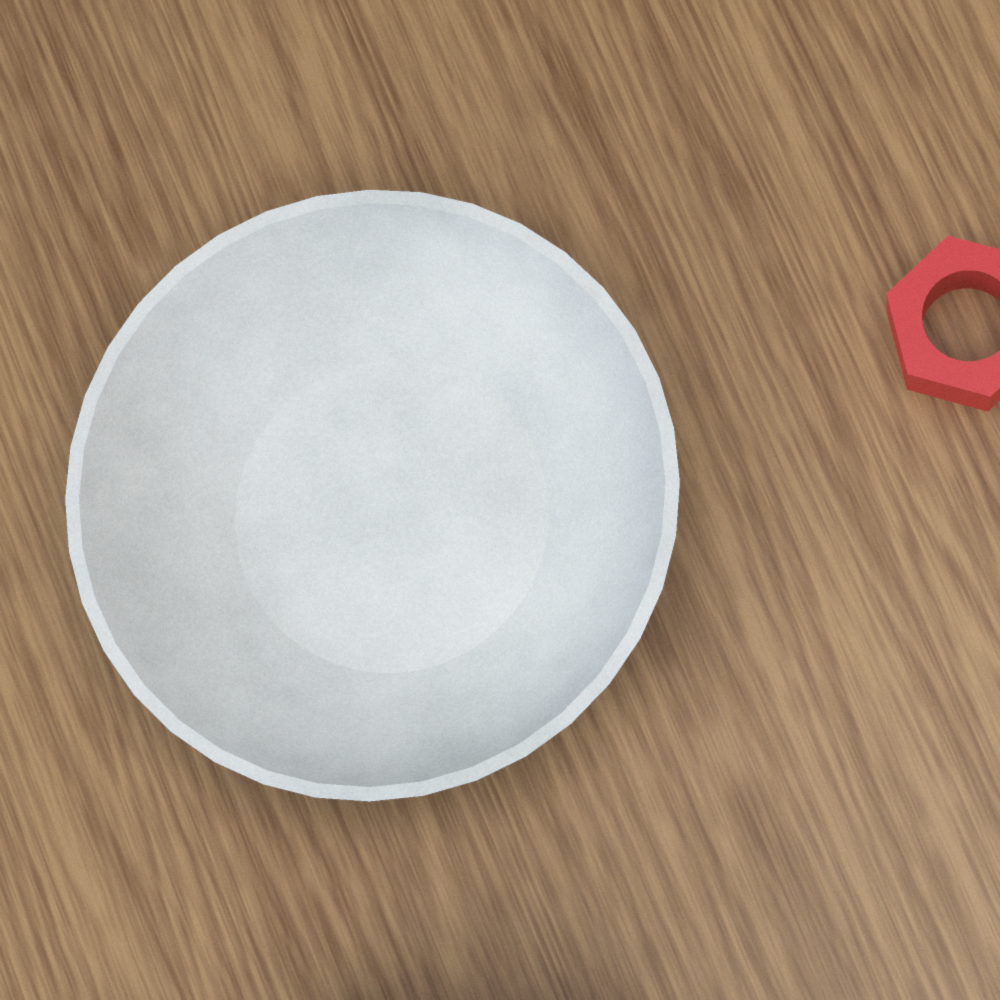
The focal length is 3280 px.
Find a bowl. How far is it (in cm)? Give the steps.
Pixel: (372, 495)
Endpoints: (154, 713), (590, 277)
Size in pixels = sqrt((590 - 154)^2 + (713 - 277)^2) = 617 px
Actual size ≈ 13.2 cm
Depth = focal length * actual size / size in pixels = 3280 * 13.2 / 617 = 70.2 cm
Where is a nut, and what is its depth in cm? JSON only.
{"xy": [912, 339], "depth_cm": 71.3}
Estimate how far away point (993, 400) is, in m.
0.72
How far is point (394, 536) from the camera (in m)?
0.73
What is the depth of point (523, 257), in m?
0.71
